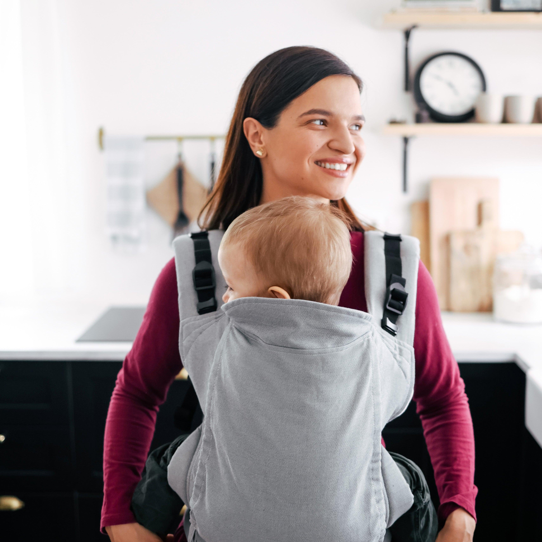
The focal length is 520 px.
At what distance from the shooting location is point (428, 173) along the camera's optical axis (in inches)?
84.1

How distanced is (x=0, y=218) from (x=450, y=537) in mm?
1950

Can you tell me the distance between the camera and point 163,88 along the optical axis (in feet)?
6.84

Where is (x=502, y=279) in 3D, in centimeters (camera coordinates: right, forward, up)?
(87, 196, -3)

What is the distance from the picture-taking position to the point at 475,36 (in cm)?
204

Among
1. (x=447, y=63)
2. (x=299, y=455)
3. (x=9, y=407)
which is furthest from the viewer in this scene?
(x=447, y=63)

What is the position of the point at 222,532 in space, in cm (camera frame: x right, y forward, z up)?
(-7, 72, -36)

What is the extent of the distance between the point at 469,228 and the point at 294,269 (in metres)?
1.56

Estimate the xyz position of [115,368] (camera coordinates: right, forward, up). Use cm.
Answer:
(-48, 162, -30)

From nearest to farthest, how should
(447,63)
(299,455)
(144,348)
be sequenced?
(299,455)
(144,348)
(447,63)

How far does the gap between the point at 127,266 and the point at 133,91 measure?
2.33ft

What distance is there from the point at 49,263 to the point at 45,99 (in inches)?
25.4

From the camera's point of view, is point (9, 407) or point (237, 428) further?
point (9, 407)

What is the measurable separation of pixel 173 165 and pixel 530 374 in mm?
1495

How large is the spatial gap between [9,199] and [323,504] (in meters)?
1.86

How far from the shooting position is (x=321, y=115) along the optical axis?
94cm

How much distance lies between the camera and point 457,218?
2.09 metres

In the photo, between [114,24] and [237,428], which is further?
[114,24]

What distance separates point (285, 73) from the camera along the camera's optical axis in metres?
0.95

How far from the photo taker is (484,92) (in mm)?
2025

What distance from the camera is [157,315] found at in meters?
0.93

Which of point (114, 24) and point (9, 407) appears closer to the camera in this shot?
point (9, 407)

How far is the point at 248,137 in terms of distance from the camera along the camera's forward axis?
1011mm
